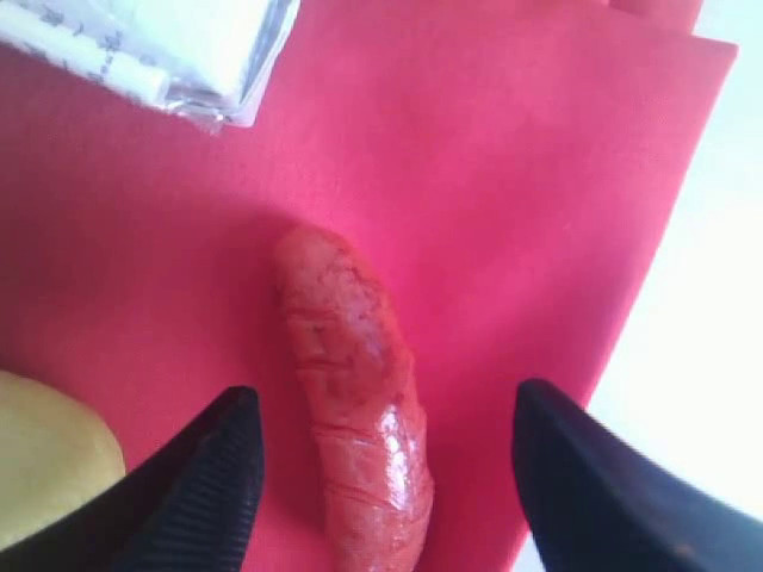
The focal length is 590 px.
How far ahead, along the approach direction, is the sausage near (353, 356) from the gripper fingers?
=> 1.8 cm ahead.
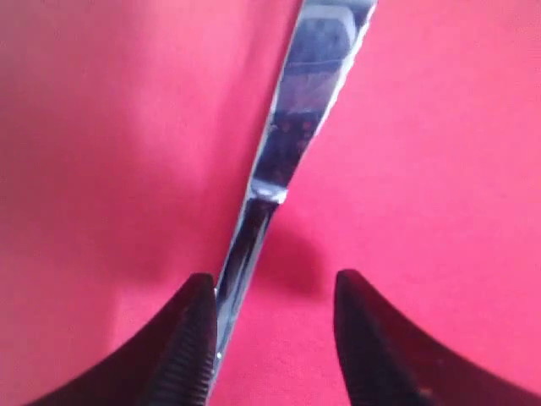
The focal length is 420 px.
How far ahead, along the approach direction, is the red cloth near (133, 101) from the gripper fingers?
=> 2.1 cm ahead.
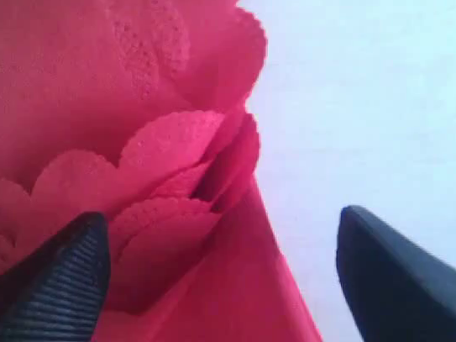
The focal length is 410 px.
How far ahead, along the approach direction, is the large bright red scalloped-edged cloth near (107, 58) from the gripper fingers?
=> 4.6 cm ahead.
